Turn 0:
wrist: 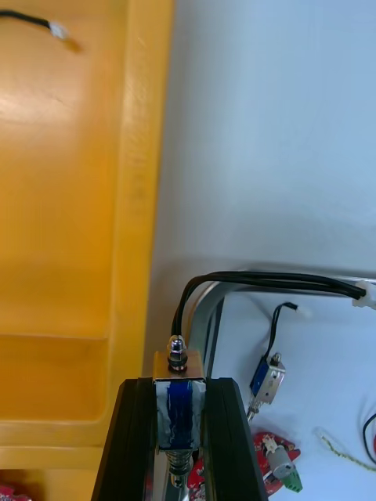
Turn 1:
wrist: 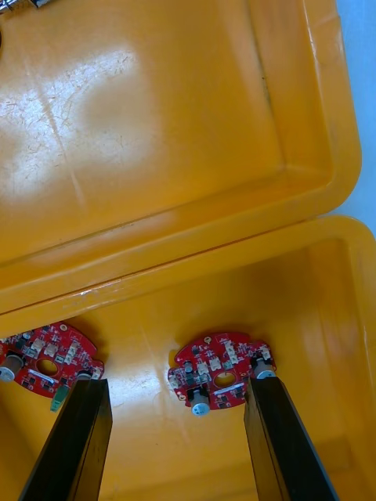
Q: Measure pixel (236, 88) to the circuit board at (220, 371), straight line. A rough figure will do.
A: 22cm
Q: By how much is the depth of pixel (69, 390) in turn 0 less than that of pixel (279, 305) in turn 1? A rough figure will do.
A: 9cm
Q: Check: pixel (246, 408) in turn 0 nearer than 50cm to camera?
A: yep
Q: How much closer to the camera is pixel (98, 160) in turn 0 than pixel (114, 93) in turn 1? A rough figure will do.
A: 3cm
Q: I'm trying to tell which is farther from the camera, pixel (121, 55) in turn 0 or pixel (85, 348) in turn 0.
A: pixel (85, 348) in turn 0
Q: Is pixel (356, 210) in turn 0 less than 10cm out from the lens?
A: nope
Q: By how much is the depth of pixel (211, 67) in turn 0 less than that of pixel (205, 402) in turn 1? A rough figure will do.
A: 8cm
